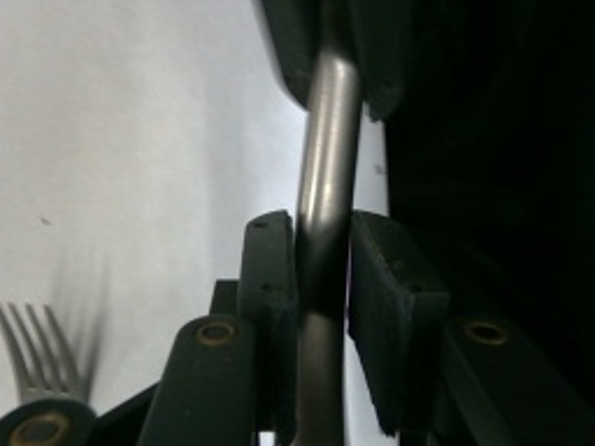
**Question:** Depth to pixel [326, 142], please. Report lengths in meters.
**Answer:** 0.090

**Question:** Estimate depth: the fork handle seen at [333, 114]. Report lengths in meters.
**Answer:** 0.090

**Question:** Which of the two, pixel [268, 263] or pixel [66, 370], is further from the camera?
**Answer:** pixel [66, 370]

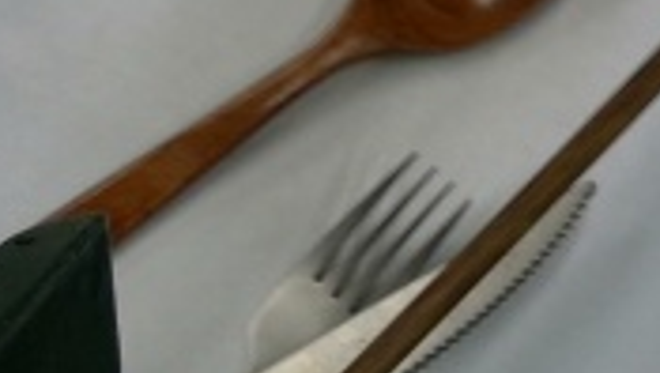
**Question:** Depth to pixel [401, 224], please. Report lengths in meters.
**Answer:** 0.202

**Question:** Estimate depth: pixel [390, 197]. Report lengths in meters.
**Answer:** 0.204

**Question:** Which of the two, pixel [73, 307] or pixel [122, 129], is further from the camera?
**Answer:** pixel [122, 129]

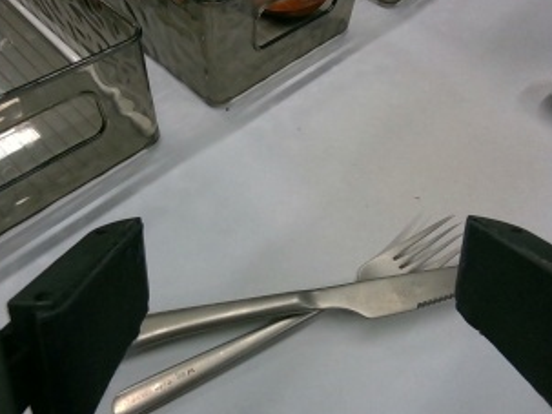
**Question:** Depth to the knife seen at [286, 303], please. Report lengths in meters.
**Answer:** 0.193

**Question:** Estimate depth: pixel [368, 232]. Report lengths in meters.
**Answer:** 0.230

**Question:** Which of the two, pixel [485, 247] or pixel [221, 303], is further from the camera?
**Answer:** pixel [221, 303]

